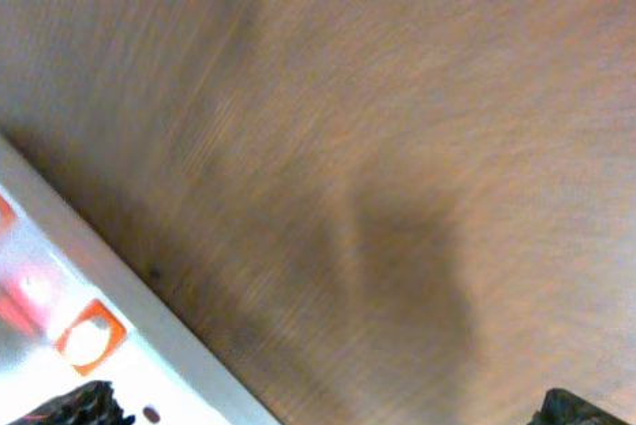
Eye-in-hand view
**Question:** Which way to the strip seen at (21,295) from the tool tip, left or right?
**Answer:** left

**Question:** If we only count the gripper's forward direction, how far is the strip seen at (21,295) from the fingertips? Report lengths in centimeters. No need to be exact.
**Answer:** 5

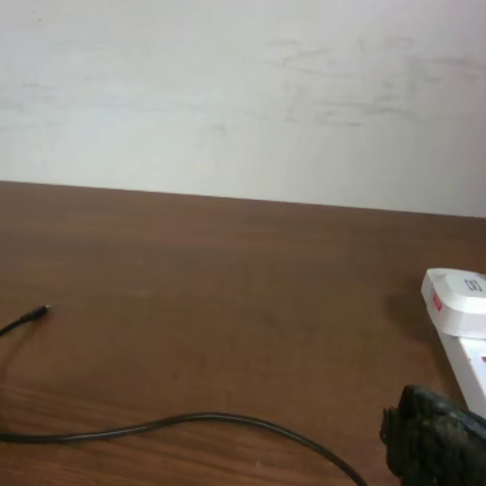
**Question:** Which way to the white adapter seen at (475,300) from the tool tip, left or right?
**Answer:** right

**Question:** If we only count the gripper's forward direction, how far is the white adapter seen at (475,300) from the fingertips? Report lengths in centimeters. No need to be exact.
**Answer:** 20

